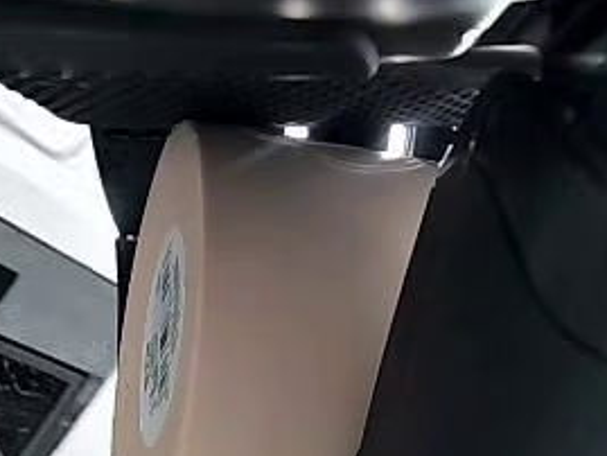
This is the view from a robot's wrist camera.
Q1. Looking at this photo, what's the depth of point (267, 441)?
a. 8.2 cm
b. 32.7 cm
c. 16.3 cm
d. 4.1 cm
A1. a.

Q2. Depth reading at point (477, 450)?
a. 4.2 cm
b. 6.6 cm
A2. b.

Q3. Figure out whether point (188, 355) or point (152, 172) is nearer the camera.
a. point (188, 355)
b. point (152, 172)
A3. a.

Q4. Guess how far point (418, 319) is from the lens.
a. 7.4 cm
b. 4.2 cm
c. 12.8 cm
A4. a.

